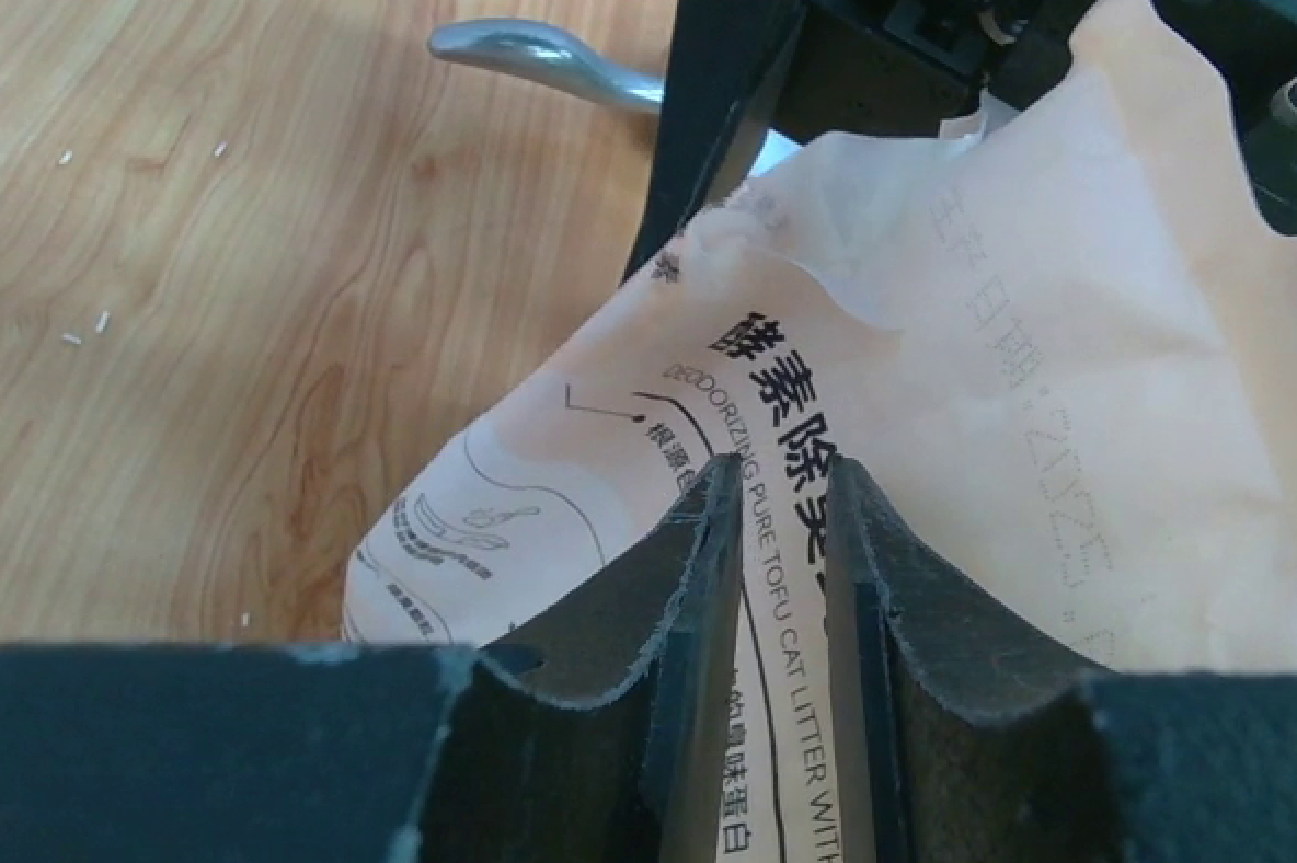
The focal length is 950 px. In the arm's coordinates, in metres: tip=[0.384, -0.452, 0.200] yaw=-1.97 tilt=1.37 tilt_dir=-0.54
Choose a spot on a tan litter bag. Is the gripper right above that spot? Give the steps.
Tan litter bag: pixel (1125, 441)
Going straight down, the gripper lands at: (776, 474)
Error right in the picture ≈ 0.018 m
Error up in the picture ≈ -0.006 m, ignoring height (the point only appears above the landing spot because of the viewpoint)
Picture right, in the arm's axes = (cos(yaw), sin(yaw)) = (cos(-1.97), sin(-1.97)) = (-0.389, -0.921)
Picture up, in the arm's axes = (-sin(yaw), cos(yaw)) = (0.921, -0.389)
Move = error right * picture right + error up * picture up = 0.018 * (-0.389, -0.921) + (-0.006) * (0.921, -0.389) = (-0.013, -0.014) m
New position = tip + move = (0.384, -0.452) + (-0.013, -0.014) = (0.371, -0.466) m
Distance to move = sqrt((-0.013)^2 + (-0.014)^2) = 0.019 m
Lined up (within 0.02 m)? 0.019 < 0.02, so yes
